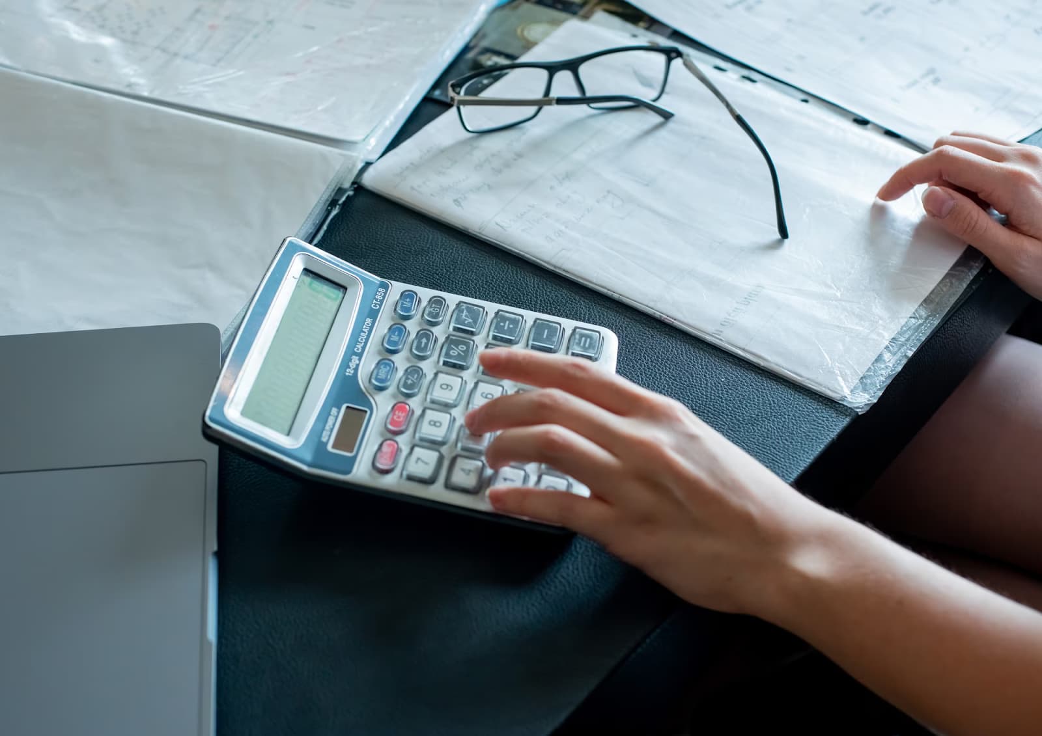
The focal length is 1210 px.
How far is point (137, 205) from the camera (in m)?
0.547
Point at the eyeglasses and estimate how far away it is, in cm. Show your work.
Location: (593, 92)
Edge pixels: (449, 82), (753, 129)
Apparent size = √((753 − 449)² + (129 − 82)²) = 308 px
True size ≈ 15.3 cm
Depth = focal length × true size / apparent size = 1210 × 15.3 / 308 = 60.1 cm
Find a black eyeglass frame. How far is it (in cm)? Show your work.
Location: (604, 100)
Edge pixels: (451, 81), (760, 140)
Apparent size = √((760 − 451)² + (140 − 81)²) = 315 px
True size ≈ 15.1 cm
Depth = focal length × true size / apparent size = 1210 × 15.1 / 315 = 58.0 cm
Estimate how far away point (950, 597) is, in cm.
42.8
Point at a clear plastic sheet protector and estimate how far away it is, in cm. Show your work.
Location: (708, 217)
Edge pixels: (413, 137), (963, 291)
Apparent size = √((963 − 413)² + (291 − 137)²) = 571 px
True size ≈ 25.3 cm
Depth = focal length × true size / apparent size = 1210 × 25.3 / 571 = 53.6 cm
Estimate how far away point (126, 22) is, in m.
0.645
